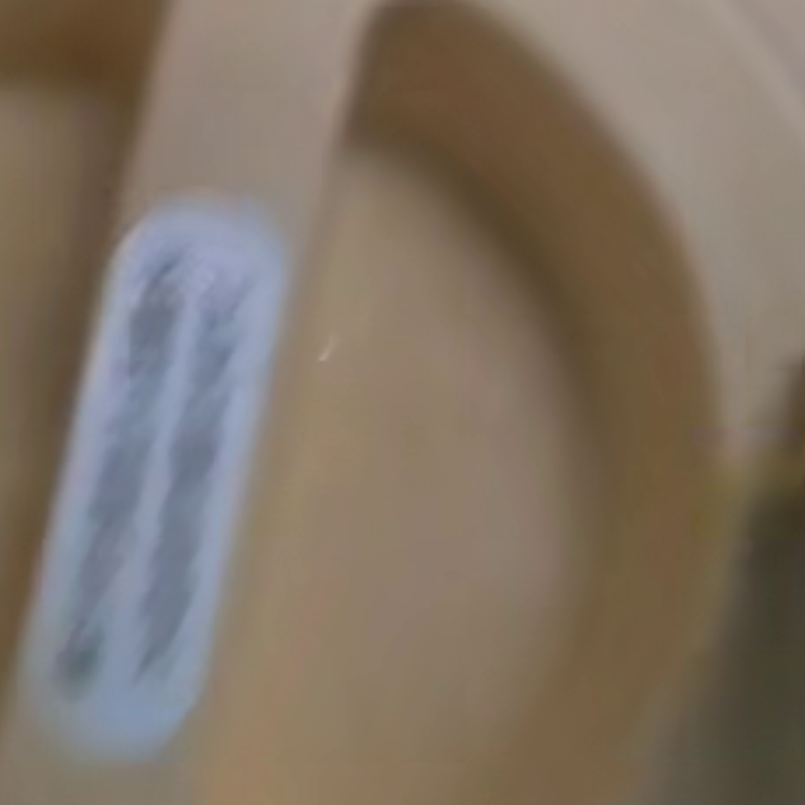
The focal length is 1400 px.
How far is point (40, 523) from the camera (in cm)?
10.1
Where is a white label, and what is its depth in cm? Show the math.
Pixel: (159, 453)
Endpoints: (94, 758), (215, 204)
Span in pixels = sqrt((215 - 94)^2 + (758 - 204)^2) = 567 px
True span: about 3.7 cm
Distance from the camera = focal length * true span / span in pixels = 1400 * 3.7 / 567 = 9.1 cm
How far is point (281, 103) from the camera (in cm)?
9.9
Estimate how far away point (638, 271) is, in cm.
10.1
